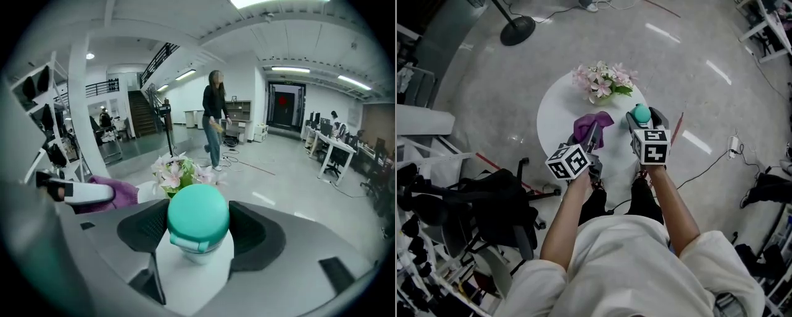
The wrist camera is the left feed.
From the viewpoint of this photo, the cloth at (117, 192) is 0.11 m away.
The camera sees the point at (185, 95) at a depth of 4.12 m.
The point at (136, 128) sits 2.93 m from the camera.
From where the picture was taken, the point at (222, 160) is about 1.89 m away.
